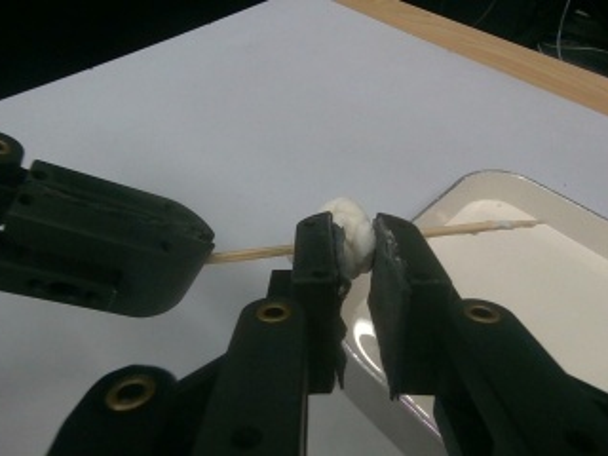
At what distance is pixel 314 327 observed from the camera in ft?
0.244

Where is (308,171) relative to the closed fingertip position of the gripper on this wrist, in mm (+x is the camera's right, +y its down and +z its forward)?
(-8, -43, 159)

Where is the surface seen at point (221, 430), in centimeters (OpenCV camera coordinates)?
(-0.9, 2.3, 4.7)

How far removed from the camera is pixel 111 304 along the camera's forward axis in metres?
0.089

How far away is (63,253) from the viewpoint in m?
0.081

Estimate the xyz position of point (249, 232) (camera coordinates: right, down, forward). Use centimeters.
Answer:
(-3.1, 0.3, 23.9)

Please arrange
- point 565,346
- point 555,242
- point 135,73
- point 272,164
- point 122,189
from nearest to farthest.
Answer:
point 122,189
point 565,346
point 555,242
point 272,164
point 135,73

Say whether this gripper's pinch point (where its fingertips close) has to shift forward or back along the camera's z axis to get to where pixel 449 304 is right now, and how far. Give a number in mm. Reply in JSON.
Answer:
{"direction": "back", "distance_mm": 40}

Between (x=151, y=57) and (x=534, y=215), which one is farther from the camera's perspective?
(x=151, y=57)

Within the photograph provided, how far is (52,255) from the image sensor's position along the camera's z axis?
81 mm

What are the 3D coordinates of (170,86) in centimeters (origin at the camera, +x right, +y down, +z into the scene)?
(-11.1, -11.8, 34.4)

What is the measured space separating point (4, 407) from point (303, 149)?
213 millimetres

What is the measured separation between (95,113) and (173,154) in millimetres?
88

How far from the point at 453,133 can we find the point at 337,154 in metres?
0.086

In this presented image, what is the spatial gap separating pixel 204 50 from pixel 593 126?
329 millimetres

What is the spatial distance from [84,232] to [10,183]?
0.066ft

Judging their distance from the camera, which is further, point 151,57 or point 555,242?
point 151,57

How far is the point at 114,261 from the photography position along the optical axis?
84 millimetres

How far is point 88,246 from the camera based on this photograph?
8.1cm

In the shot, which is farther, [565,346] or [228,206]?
[228,206]

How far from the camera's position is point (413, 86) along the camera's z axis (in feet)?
1.096

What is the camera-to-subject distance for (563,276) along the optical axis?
211 millimetres

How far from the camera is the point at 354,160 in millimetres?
277

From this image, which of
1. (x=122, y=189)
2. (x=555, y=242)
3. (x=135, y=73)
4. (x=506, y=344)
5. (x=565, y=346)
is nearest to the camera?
(x=506, y=344)

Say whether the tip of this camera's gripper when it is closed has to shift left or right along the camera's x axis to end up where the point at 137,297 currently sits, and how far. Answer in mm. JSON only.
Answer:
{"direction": "left", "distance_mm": 47}

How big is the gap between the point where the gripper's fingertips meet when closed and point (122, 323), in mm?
142

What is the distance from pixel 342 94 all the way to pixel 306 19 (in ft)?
0.463
